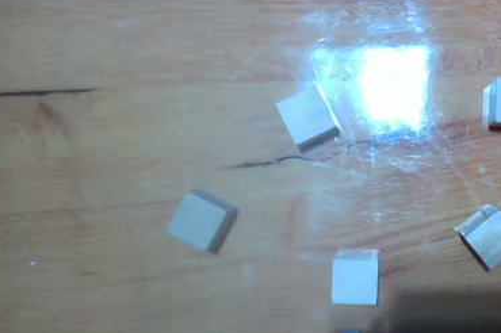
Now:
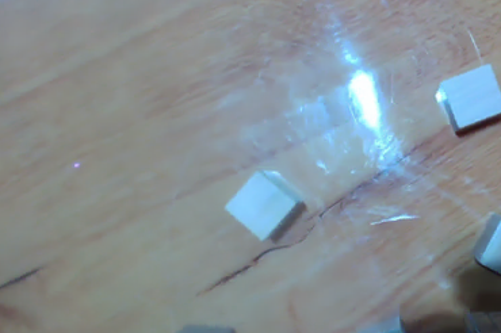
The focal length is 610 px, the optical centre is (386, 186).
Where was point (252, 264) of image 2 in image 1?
[275, 162]
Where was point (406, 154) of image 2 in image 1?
[440, 127]
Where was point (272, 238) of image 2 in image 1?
[301, 148]
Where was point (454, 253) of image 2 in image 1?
[445, 224]
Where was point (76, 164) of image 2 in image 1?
[162, 16]
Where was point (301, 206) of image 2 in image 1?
[336, 131]
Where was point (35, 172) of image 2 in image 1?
[125, 8]
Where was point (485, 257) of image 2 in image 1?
[470, 237]
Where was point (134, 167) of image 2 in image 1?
[211, 39]
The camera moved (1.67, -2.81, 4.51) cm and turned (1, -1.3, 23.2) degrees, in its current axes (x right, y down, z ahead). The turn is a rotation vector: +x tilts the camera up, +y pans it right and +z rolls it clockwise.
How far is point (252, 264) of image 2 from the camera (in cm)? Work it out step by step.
In image 1: (275, 162)
Lens distortion: small
Without the rotation = (275, 162) rotated by (-1, 1.3, -23.2) degrees = (291, 215)
Parallax in y = 215 - 264 = -49 px
Pixels from centre = 215 - 186 = 29 px
Depth = (focal length × move down - pixels from centre × move ahead) / parallax = (610 × (-2.81) - 29 × 4.51) / (-49) = (-1714.1 - 130.79) / (-49) = -1844.89 / (-49) = 37.7 cm
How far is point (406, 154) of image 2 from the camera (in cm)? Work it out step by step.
In image 1: (440, 127)
Lens distortion: small
Without the rotation = (440, 127) rotated by (-1, 1.3, -23.2) degrees = (428, 118)
Parallax in y = 118 - 154 = -36 px
Pixels from centre = 118 - 186 = -68 px
Depth = (focal length × move down - pixels from centre × move ahead) / parallax = (610 × (-2.81) - (-68) × 4.51) / (-36) = (-1714.1 - (-306.68)) / (-36) = -1407.42 / (-36) = 39.1 cm
